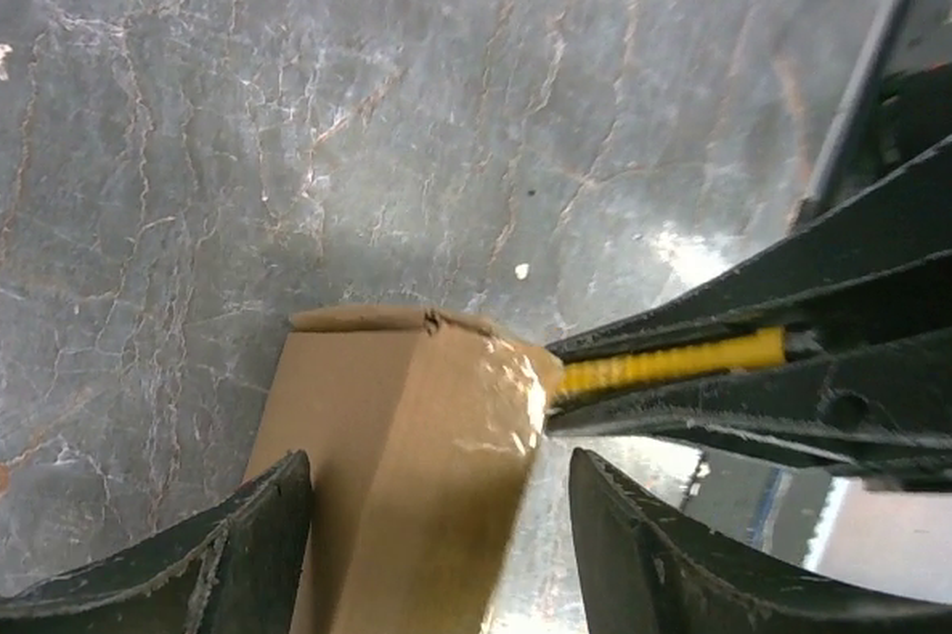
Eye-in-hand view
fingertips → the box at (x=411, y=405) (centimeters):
3.0
